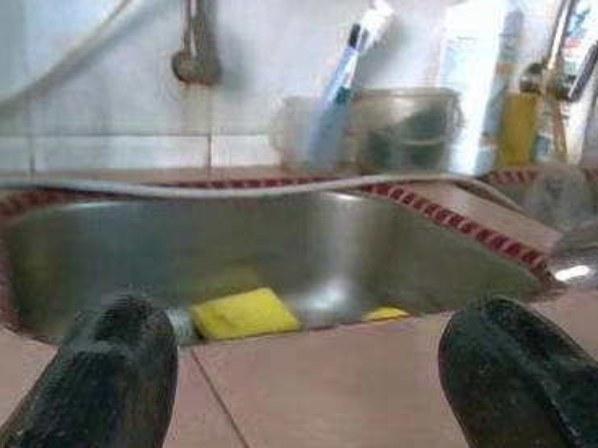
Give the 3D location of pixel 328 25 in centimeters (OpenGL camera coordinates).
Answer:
(3.2, 22.0, -75.5)

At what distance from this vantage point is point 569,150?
87.9 cm

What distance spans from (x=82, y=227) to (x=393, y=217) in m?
0.312

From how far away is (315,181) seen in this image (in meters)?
0.718

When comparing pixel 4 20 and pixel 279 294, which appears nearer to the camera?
pixel 4 20

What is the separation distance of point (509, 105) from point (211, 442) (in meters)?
0.711

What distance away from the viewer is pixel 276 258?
71.0cm

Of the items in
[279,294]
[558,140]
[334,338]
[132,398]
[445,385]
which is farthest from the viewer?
[558,140]

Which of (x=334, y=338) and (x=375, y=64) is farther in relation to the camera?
(x=375, y=64)

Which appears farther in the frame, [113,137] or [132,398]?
[113,137]

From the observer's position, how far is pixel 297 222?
70.6 centimetres

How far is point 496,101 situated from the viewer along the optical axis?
771 millimetres

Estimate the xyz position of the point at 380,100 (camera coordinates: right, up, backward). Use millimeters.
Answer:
(85, 129, -710)

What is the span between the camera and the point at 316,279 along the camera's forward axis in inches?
28.91

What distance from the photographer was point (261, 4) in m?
0.714

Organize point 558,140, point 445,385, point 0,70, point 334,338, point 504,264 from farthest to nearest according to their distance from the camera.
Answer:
point 558,140, point 0,70, point 504,264, point 334,338, point 445,385

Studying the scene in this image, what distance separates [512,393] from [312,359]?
0.262m

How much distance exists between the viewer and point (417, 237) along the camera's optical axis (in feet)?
2.163

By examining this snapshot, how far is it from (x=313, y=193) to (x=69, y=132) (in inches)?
10.17

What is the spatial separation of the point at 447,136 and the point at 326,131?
0.448ft

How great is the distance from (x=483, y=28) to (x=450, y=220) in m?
0.241

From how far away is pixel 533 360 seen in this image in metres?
0.081

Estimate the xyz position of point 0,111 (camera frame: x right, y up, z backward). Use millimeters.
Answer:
(-288, 109, -631)
